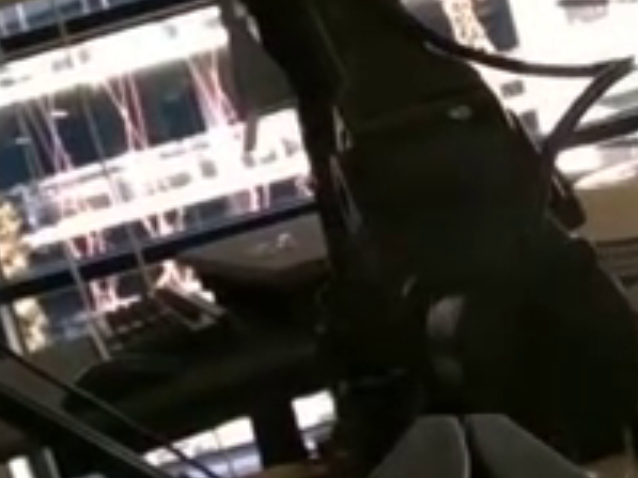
**Question:** Does the camera see the spot at pixel (136, 367) at a greater distance than the spot at pixel (222, 113)?
**Answer:** No

**Question:** What is the depth value of the spot at pixel (56, 441) in metres? Leave out the unit.
**Answer:** 0.76

**Question:** Compare the depth of the spot at pixel (357, 59) and the spot at pixel (174, 178); which is closer to the camera?
**Answer:** spot at pixel (357, 59)

**Question:** What distance is there between the spot at pixel (174, 178) and the spot at pixel (357, 59) in metres? Leave out the unit.
**Answer:** 3.04

**Question:** I'm wondering how far the spot at pixel (222, 113) is from the spot at pixel (136, 367). Report lengths in metres. Leave out the unit.
**Answer:** 2.38

**Question:** From the spot at pixel (56, 441), how far is the spot at pixel (206, 24) in metres? Leave out the unit.
**Answer:** 2.74

**Question:** what depth is the spot at pixel (206, 24) at
Report lengths in metres. Leave out the unit.
**Answer:** 3.37

**Question:** What's the distance to the spot at pixel (200, 72) from the camera position in metres? Leave out the unit.
**Answer:** 3.40

